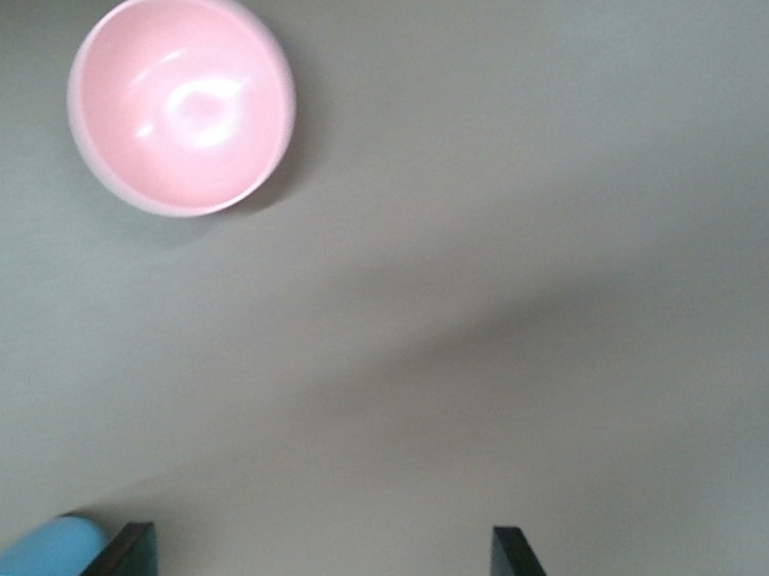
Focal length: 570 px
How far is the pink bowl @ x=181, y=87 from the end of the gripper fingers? 351 mm
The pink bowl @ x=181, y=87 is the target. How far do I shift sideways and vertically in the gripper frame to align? left: 117 mm, up: 204 mm
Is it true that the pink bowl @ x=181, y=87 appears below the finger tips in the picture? no
